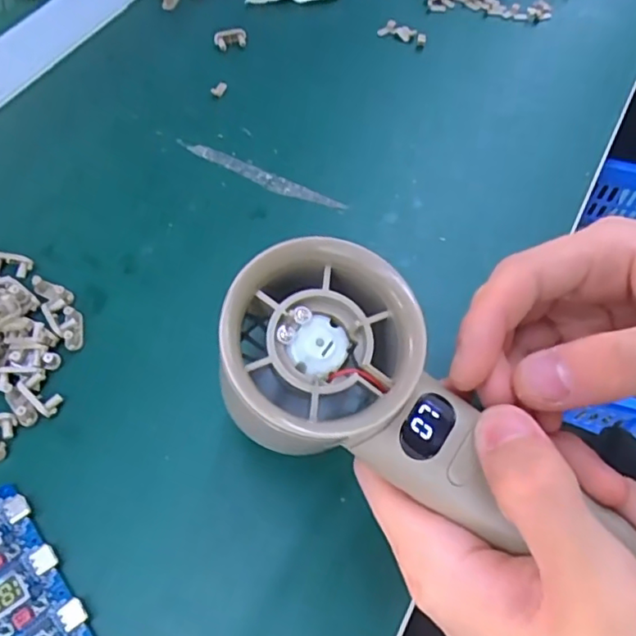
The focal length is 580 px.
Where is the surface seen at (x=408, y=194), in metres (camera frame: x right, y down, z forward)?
(0.046, -0.063, 0.295)

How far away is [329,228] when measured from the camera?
0.28m

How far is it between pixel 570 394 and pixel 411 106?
0.688 ft

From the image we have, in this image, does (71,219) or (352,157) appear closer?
(71,219)

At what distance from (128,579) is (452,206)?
22.0 cm

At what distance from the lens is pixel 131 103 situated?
313 mm

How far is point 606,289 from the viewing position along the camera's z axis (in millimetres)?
194

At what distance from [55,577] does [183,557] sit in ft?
0.14

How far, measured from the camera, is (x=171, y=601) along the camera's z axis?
0.661 ft

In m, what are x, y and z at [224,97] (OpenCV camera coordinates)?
(-0.053, -0.124, 0.324)

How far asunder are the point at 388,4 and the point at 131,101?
17.7cm

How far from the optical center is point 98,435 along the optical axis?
0.749ft

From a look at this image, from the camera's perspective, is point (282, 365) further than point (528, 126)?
No

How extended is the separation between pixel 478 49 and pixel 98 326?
0.903ft

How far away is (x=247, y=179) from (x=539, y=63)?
199 millimetres

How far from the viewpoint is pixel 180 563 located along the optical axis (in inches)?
8.16

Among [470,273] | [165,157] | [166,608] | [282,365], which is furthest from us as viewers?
[165,157]

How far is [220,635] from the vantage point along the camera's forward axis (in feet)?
0.65

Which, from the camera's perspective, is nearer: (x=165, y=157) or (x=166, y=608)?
(x=166, y=608)

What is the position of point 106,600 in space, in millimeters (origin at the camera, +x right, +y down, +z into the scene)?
(-74, 99, 201)

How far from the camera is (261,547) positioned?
0.21m

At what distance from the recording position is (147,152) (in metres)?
0.30

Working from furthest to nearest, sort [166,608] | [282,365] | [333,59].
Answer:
[333,59] > [166,608] > [282,365]
